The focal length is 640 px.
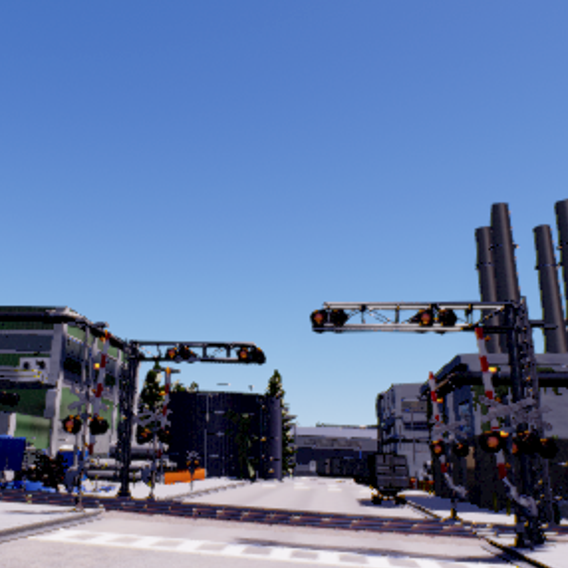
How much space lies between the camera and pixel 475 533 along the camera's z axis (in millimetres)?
27968

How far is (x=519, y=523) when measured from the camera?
23.6 m

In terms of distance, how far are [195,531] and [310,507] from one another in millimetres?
19073

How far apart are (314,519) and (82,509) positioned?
1008 centimetres

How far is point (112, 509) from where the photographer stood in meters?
27.3

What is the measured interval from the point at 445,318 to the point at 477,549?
8344 mm

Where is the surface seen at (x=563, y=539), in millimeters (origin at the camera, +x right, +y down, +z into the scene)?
(10454, 9917, 27450)

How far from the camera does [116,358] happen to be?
70090mm

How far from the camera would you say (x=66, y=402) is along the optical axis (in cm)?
5590

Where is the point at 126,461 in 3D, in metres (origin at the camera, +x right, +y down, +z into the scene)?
(-9.17, 10.06, 35.28)

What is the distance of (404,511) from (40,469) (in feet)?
83.5

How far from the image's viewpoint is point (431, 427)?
6794cm

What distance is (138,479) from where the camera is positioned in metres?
58.1

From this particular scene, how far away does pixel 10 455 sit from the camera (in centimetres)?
3602

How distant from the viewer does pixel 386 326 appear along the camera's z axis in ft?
88.3

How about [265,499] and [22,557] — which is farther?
[265,499]

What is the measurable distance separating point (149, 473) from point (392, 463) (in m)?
19.4

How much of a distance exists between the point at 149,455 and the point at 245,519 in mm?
40218

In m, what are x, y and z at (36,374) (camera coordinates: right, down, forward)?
(-22.27, 8.12, 53.93)
